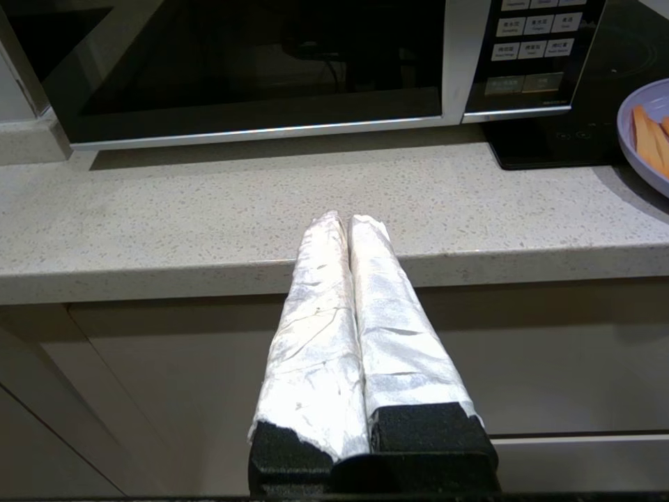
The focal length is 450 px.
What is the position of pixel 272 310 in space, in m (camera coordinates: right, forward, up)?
(-0.058, 0.412, -0.054)

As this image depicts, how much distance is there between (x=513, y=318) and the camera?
0.449m

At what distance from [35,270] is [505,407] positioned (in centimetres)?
53.6

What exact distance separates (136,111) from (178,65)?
0.064 m

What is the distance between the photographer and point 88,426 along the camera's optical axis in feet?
1.796

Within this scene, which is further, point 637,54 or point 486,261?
point 637,54

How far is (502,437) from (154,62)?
61.0 centimetres

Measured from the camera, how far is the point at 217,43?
1.288 ft

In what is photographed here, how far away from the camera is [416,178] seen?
1.385 ft

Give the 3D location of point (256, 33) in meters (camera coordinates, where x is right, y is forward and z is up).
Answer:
(-0.068, 0.388, 0.186)

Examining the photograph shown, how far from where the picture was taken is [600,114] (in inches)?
18.69

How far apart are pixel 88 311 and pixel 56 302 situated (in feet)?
0.097

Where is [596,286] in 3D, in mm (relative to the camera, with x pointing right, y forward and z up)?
(231, 421, -32)

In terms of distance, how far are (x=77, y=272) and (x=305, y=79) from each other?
26.1cm

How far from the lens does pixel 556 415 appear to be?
1.921 ft

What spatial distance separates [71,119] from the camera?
0.429 meters

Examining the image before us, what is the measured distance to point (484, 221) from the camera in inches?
14.92

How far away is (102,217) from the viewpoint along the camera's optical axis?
407mm

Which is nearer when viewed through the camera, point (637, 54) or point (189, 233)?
point (189, 233)

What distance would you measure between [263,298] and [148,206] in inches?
5.54
